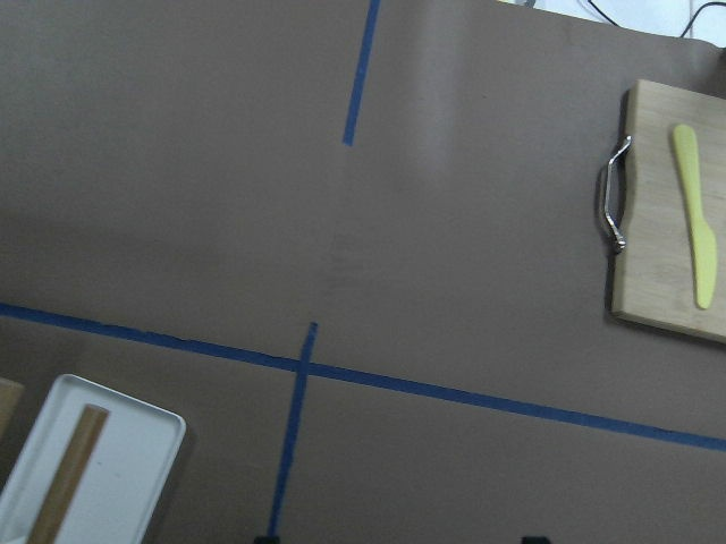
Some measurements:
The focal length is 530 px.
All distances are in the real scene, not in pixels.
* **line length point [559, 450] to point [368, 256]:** 0.223 m
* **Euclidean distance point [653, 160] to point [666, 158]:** 0.013 m
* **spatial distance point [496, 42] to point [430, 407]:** 0.361 m
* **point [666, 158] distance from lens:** 0.483 m
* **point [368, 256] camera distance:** 0.459 m
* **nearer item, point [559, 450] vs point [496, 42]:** point [559, 450]
